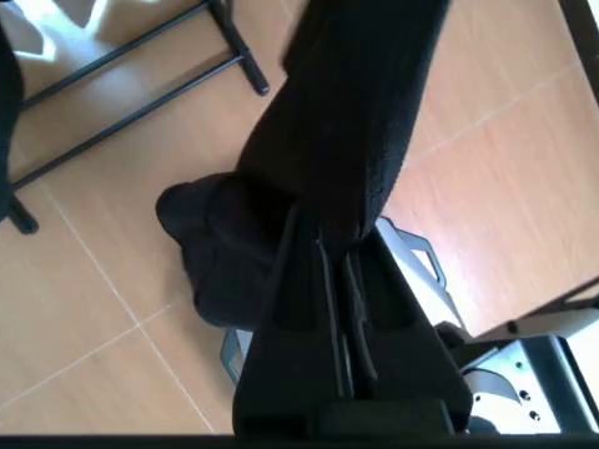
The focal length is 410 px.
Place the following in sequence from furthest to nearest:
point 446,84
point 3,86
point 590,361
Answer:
point 446,84 > point 3,86 > point 590,361

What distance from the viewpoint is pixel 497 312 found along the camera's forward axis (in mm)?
1368

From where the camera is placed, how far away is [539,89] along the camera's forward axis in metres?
1.314

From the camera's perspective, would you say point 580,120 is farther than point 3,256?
Yes

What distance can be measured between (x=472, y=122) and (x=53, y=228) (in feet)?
4.145

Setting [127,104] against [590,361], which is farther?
[127,104]

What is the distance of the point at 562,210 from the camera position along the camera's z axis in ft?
4.497

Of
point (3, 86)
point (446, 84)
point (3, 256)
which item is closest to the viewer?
point (3, 86)

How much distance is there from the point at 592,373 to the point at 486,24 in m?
1.189

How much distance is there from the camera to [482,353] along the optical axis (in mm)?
431

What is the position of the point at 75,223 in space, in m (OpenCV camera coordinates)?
(-0.606, -0.002, 1.099)

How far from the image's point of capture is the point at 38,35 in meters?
1.017

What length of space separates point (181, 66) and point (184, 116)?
135mm

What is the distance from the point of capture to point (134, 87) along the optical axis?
3.611 ft

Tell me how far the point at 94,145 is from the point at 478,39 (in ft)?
3.846

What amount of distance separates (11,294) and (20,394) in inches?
11.08

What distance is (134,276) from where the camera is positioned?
1140 millimetres

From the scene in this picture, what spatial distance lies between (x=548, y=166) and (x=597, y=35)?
16.02 inches

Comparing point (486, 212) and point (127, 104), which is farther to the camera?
point (486, 212)

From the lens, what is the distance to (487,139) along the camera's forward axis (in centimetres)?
130.0

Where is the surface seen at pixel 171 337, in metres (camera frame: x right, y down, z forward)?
(-0.369, 0.324, 1.176)

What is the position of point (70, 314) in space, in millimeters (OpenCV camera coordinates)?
(-630, 248, 1116)

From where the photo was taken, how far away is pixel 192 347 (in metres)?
1.190
